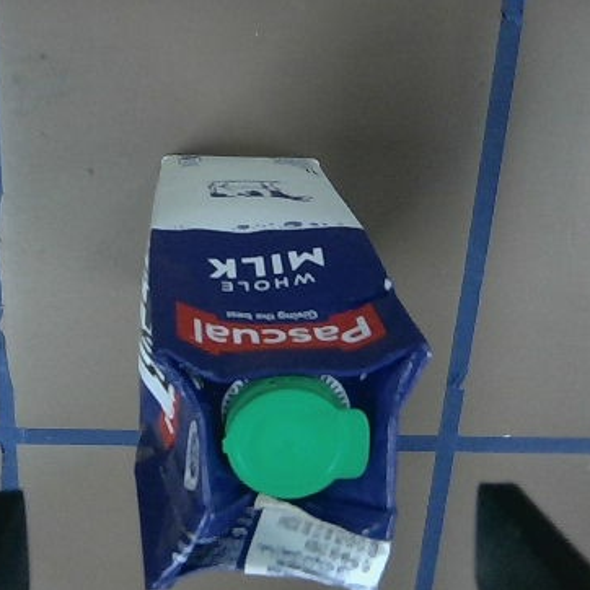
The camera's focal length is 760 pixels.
| jaw alignment to the milk at pixel <269, 411> | 0.7 cm right, 1.1 cm up |
| forward TCP travel left to the milk at pixel <269, 411> | 2.6 cm |
